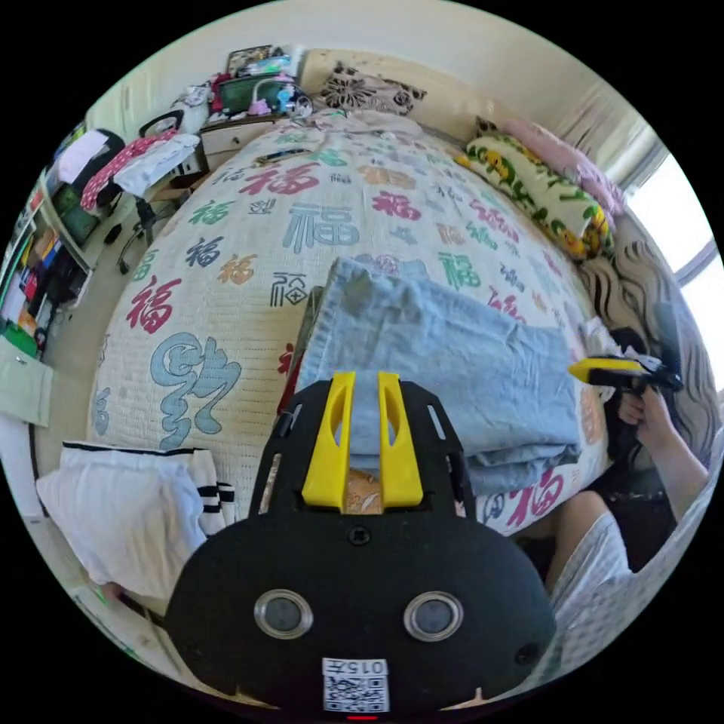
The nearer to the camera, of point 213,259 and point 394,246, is point 213,259.
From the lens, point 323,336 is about 25 centimetres away.
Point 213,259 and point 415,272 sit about 39 centimetres from each other.
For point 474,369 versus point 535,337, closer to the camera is point 474,369.
